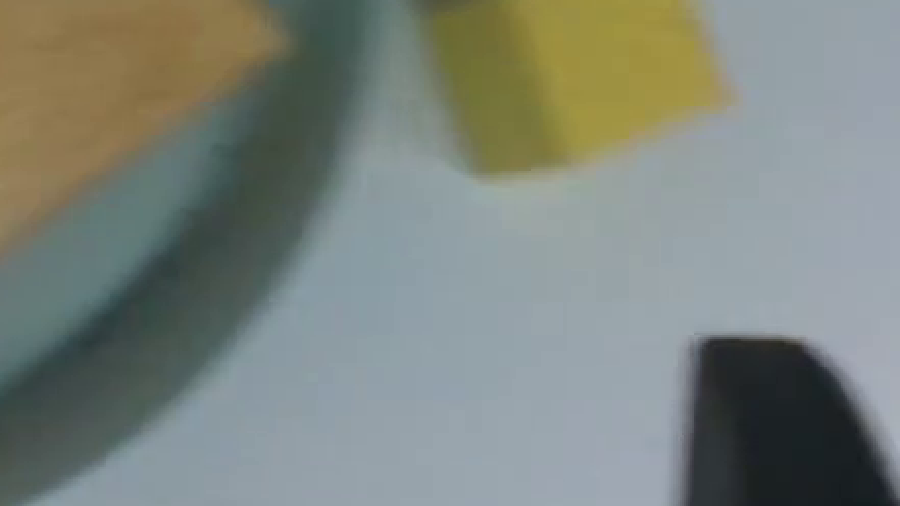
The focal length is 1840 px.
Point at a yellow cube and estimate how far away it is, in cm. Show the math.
Location: (578, 66)
Edges: (449, 105), (694, 14)
Apparent size = √((694 - 449)² + (105 - 14)²) = 261 px
Actual size ≈ 4.9 cm
Depth = focal length · actual size / apparent size = 1840 · 4.9 / 261 = 34.5 cm
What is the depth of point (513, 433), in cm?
33.9
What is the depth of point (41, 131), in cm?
29.4
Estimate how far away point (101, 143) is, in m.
0.297
